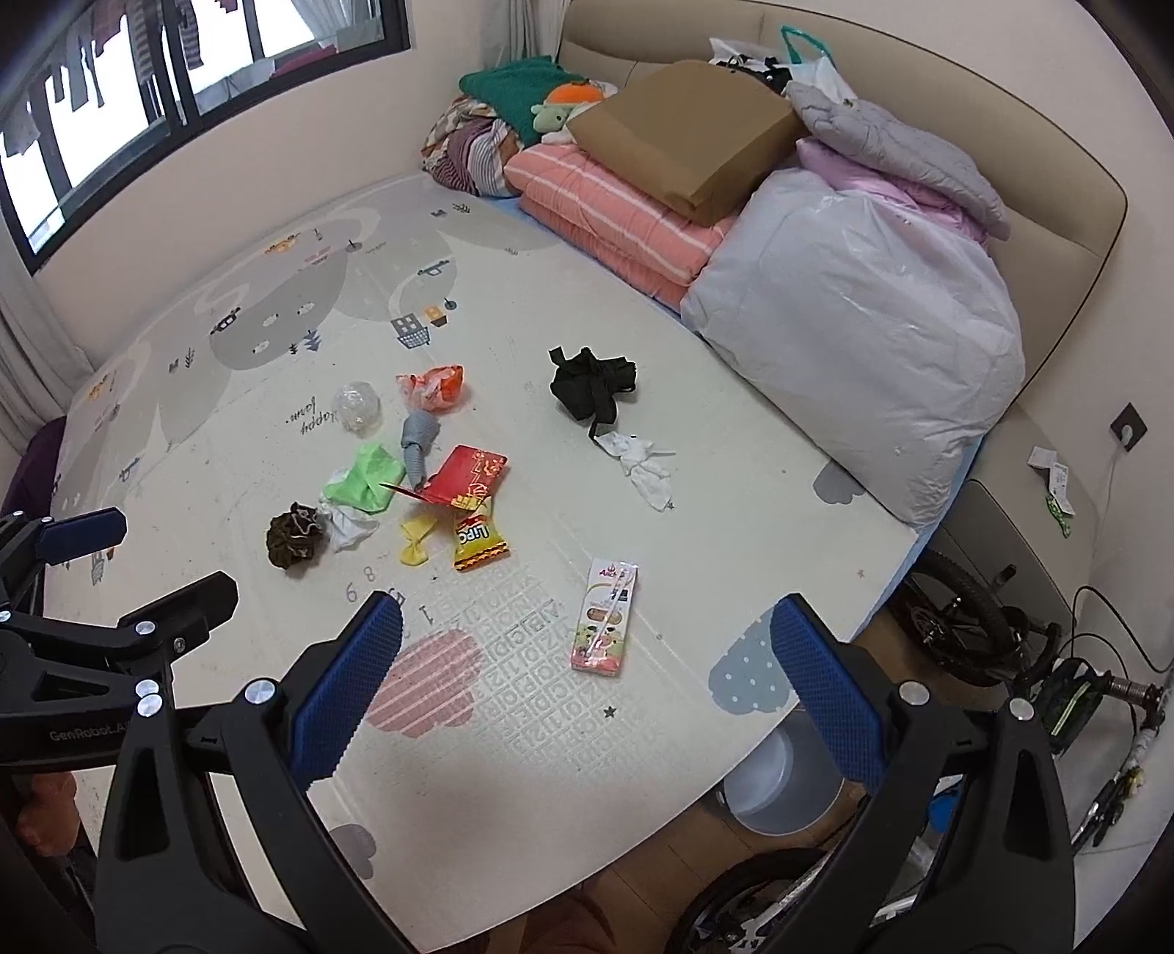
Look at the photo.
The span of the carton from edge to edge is 5.1 cm.
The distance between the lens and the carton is 44.7 cm.
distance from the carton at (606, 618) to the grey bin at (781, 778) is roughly 68.1 cm
